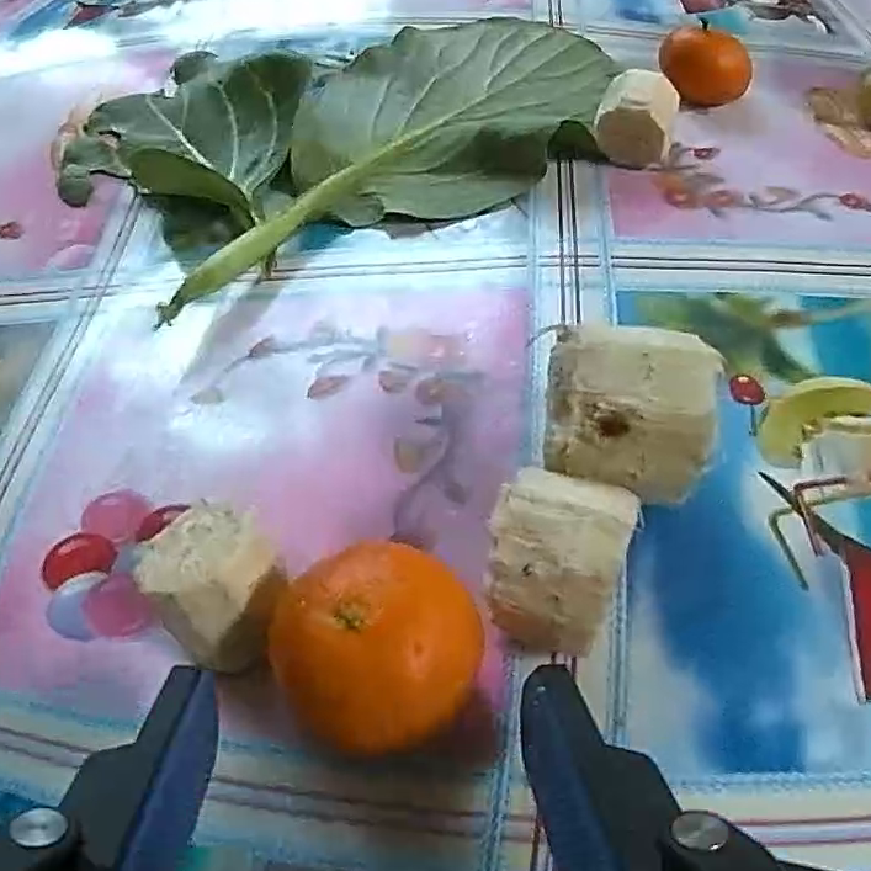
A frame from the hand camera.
[request] The orange at x=376, y=638 width? Round it.
[reply] Roughly 3 cm.
[request] I want to know how far the orange at x=376, y=638 is from the camera. Round it.
[reply] Maybe 11 cm.
